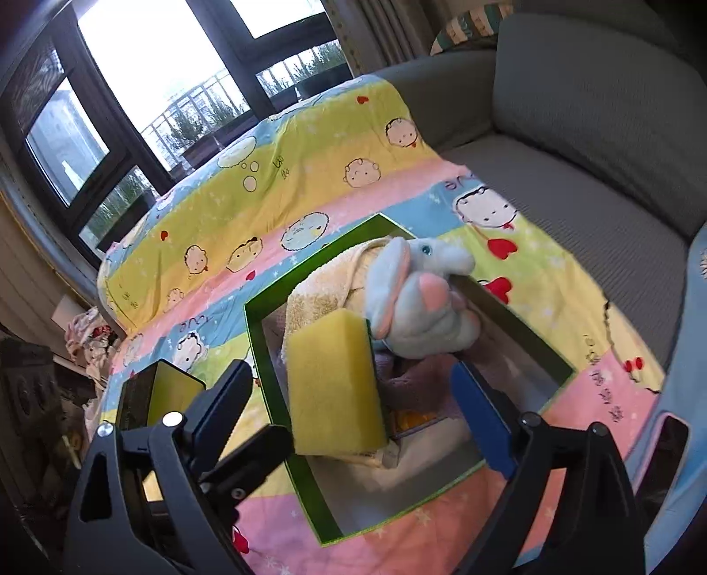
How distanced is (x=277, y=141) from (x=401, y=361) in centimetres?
52.9

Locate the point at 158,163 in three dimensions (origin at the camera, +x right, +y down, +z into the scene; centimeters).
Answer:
(-90.5, -58.1, 90.3)

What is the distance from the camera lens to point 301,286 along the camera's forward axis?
0.264m

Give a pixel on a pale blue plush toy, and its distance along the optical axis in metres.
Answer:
(419, 310), 0.164 metres

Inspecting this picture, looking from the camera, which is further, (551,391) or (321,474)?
(321,474)

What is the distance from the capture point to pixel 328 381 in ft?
0.527

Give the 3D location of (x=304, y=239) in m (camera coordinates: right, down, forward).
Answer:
(-0.090, -0.089, 0.470)

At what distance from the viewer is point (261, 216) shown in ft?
1.809

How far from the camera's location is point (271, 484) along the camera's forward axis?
0.221 metres

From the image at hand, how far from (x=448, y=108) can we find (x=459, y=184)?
26.5 cm

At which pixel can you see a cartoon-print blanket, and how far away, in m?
(308, 178), 0.527 m

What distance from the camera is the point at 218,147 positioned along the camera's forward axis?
41.71 inches

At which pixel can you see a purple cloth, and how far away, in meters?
(410, 380), 0.173 meters

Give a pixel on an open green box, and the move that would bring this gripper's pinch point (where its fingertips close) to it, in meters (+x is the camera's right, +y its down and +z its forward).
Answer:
[265,377], offset (-0.084, 0.044, 0.103)

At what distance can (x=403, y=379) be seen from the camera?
0.577 ft

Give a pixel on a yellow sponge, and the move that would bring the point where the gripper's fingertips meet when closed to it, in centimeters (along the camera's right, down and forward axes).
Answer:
(332, 389), offset (-1.5, 2.4, 2.8)

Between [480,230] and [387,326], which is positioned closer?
[387,326]

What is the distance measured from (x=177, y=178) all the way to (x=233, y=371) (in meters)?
1.349

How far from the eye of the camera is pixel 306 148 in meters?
0.506

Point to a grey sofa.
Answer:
(596,132)

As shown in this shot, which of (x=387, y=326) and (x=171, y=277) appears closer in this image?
(x=387, y=326)

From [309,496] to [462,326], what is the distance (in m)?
0.164

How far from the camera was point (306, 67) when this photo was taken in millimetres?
912
